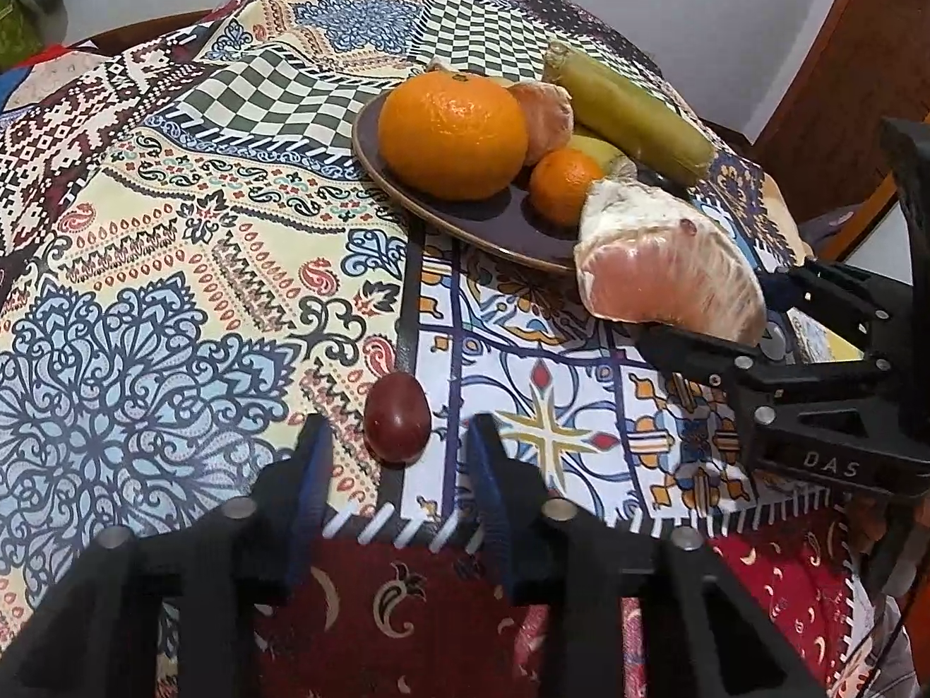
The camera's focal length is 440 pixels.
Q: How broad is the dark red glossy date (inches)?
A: Roughly 0.8 in.
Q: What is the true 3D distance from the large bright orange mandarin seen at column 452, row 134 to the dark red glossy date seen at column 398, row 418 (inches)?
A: Roughly 4.2 in.
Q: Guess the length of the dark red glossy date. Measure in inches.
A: Roughly 1.1 in.
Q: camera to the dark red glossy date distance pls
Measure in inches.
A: Roughly 4.6 in.
